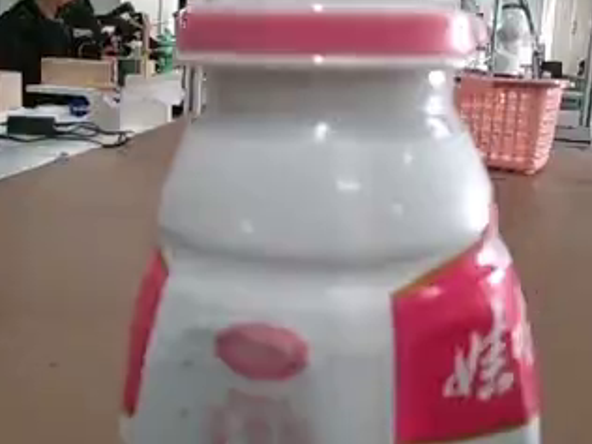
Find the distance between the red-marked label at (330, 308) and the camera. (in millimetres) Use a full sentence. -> The distance from the camera to the red-marked label at (330, 308) is 82mm.
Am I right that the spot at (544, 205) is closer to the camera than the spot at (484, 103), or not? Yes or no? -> Yes.
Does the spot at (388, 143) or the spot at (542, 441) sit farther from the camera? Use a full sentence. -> Of the spot at (388, 143) and the spot at (542, 441), the one with the larger depth is the spot at (542, 441).
